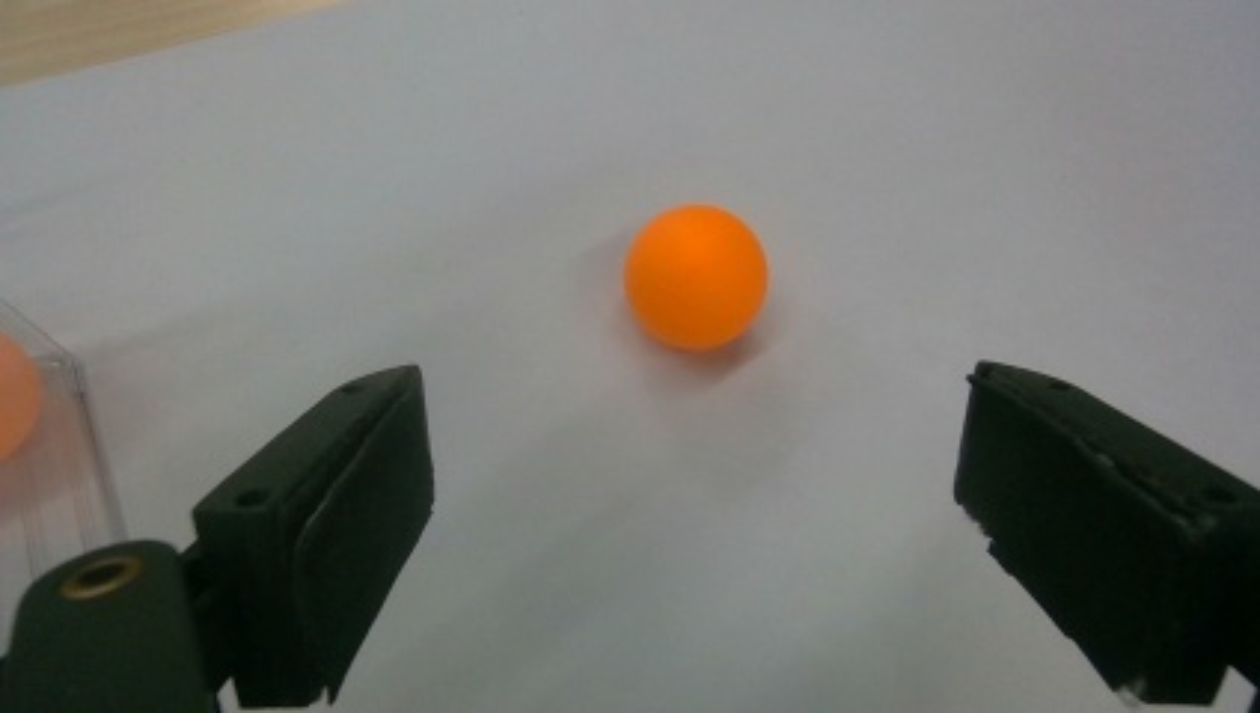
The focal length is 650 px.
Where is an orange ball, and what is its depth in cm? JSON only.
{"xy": [696, 271], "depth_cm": 16.6}
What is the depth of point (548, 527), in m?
0.163
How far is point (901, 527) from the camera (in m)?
0.171
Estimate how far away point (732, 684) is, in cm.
14.8
